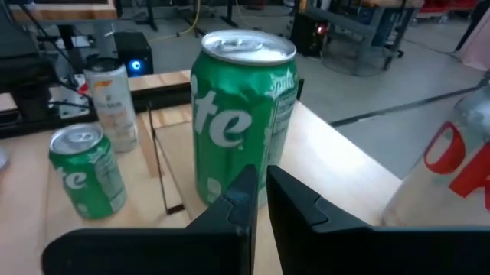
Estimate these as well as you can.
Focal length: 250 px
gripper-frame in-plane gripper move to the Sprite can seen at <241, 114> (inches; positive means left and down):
[+0.5, -0.7]
